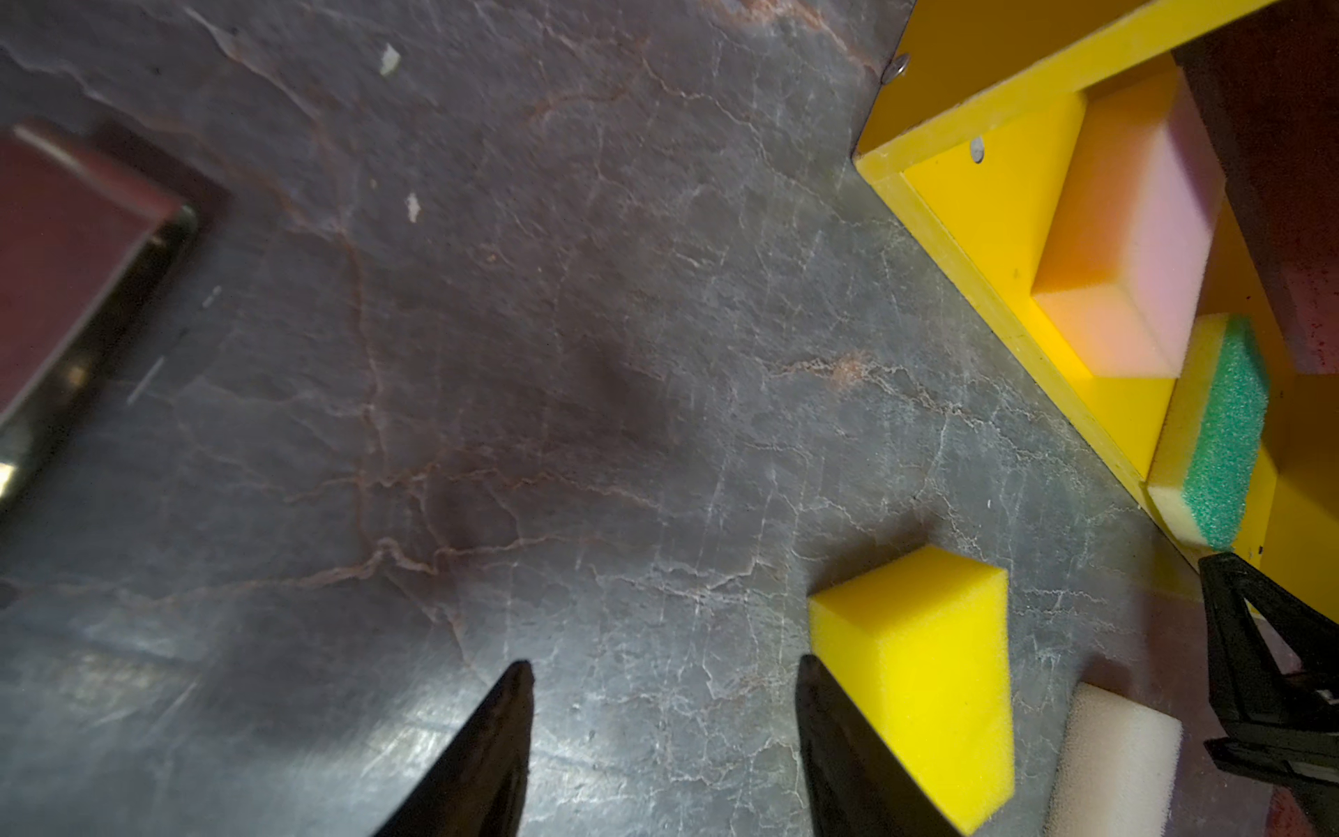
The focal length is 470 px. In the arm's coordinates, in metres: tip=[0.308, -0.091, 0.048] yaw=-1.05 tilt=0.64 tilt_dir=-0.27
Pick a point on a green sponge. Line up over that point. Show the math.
Green sponge: pixel (1206, 455)
Spot straight below the gripper: (592, 609)
Gap right in the picture ≈ 0.341 m
Gap up in the picture ≈ 0.024 m
Picture right, in the arm's axes = (cos(yaw), sin(yaw)) = (cos(-1.05), sin(-1.05)) = (0.498, -0.867)
Picture up, in the arm's axes = (-sin(yaw), cos(yaw)) = (0.867, 0.498)
Move = gap right * picture right + gap up * picture up = 0.341 * (0.498, -0.867) + 0.024 * (0.867, 0.498) = (0.191, -0.284) m
New position = tip + move = (0.308, -0.091) + (0.191, -0.284) = (0.499, -0.375) m
Length of the move = sqrt(0.191^2 + (-0.284)^2) = 0.342 m
Lined up before moving (within 0.02 m)? 0.342 >= 0.02, so no
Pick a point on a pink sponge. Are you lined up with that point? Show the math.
Pink sponge: pixel (1141, 199)
Spot straight below the gripper: (592, 609)
Gap right in the picture ≈ 0.212 m
Gap up in the picture ≈ 0.126 m
Picture right, in the arm's axes = (cos(yaw), sin(yaw)) = (cos(-1.05), sin(-1.05)) = (0.498, -0.867)
Picture up, in the arm's axes = (-sin(yaw), cos(yaw)) = (0.867, 0.498)
Move = gap right * picture right + gap up * picture up = 0.212 * (0.498, -0.867) + 0.126 * (0.867, 0.498) = (0.215, -0.121) m
New position = tip + move = (0.308, -0.091) + (0.215, -0.121) = (0.523, -0.212) m
Length of the move = sqrt(0.215^2 + (-0.121)^2) = 0.247 m
Lined up (within 0.02 m)? 0.247 >= 0.02, so no
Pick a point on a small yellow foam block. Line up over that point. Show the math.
Small yellow foam block: pixel (909, 629)
Spot straight below the gripper: (592, 609)
Gap right in the picture ≈ 0.092 m
Gap up in the picture ≈ -0.014 m
Picture right, in the arm's axes = (cos(yaw), sin(yaw)) = (cos(-1.05), sin(-1.05)) = (0.498, -0.867)
Picture up, in the arm's axes = (-sin(yaw), cos(yaw)) = (0.867, 0.498)
Move = gap right * picture right + gap up * picture up = 0.092 * (0.498, -0.867) + (-0.014) * (0.867, 0.498) = (0.034, -0.087) m
New position = tip + move = (0.308, -0.091) + (0.034, -0.087) = (0.342, -0.178) m
Length of the move = sqrt(0.034^2 + (-0.087)^2) = 0.093 m
Lined up before moving (within 0.02 m)? 0.093 >= 0.02, so no
